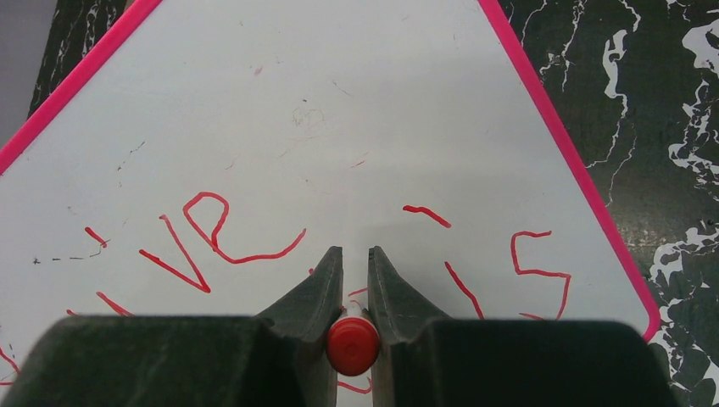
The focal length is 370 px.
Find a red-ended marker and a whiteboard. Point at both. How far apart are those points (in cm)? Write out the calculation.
Red-ended marker: at (353, 337), depth ≈ 8.5 cm
Whiteboard: at (281, 129), depth ≈ 15.6 cm
Gap in the image plane ≈ 7.1 cm
Depth gap = 15.6 − 8.5 = 7.1 cm
Total distance = √(gap in the image plane² + depth gap²) = √(7.1² + 7.1²) = 10.0 cm
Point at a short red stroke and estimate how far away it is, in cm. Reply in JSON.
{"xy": [418, 209], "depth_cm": 17.4}
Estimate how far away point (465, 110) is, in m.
0.155
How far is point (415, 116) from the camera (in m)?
0.155
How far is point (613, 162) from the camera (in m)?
0.257
